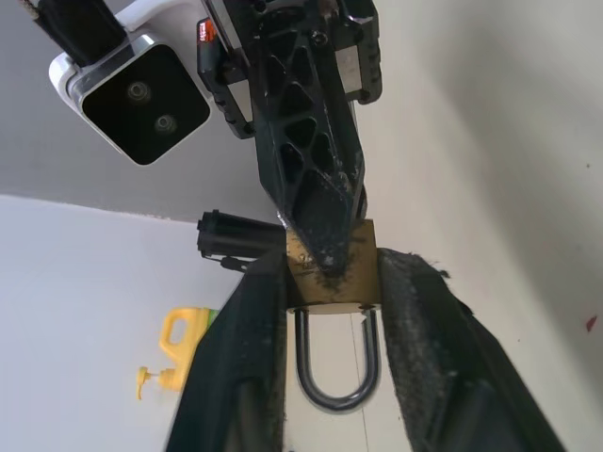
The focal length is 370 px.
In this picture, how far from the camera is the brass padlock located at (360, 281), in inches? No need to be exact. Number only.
4
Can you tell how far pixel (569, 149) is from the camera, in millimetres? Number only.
150
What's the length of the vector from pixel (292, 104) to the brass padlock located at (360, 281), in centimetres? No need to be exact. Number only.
5
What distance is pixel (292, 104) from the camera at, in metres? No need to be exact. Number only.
0.11
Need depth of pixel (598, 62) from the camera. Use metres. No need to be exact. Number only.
0.14
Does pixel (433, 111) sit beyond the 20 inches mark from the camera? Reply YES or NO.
NO
